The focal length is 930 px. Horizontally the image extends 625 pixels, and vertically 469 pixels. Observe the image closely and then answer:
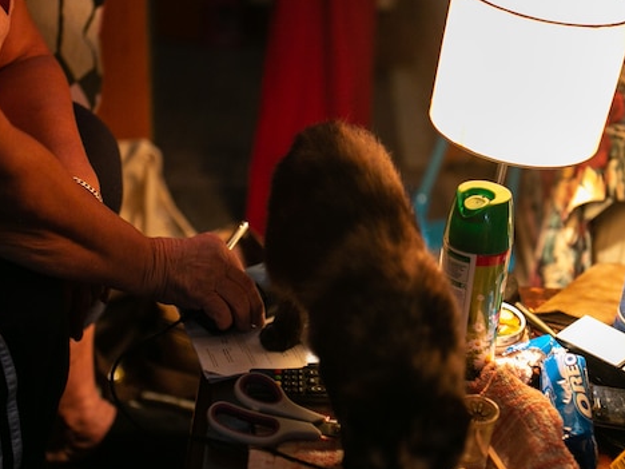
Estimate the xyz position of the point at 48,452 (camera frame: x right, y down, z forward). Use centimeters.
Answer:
(-51, 42, 181)

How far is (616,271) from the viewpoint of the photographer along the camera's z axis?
1.52 metres

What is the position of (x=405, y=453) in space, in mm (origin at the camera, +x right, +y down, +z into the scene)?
(86, 204, 858)

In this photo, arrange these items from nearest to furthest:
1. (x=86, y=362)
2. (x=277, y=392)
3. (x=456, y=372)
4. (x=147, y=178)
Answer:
(x=456, y=372) < (x=277, y=392) < (x=86, y=362) < (x=147, y=178)

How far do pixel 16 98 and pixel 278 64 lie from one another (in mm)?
1084

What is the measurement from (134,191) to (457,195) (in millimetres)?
1264

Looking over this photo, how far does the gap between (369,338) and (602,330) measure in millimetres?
511

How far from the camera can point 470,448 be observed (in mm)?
1032

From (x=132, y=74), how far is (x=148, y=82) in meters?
0.05

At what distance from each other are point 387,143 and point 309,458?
208cm

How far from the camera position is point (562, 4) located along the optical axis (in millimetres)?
1373

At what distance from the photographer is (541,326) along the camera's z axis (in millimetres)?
1318

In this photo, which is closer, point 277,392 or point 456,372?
point 456,372

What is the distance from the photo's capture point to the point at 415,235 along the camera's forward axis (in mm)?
1121

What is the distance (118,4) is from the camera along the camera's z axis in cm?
229

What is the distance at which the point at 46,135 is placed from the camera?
1349mm

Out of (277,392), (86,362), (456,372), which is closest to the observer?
(456,372)

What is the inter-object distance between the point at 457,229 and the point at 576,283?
1.31 ft

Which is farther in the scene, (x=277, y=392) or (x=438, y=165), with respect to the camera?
(x=438, y=165)

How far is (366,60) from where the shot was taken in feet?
7.95

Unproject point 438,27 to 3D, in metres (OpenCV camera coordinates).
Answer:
(0.37, -0.60, 2.73)

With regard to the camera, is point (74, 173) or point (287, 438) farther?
point (74, 173)

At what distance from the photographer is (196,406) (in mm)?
1168
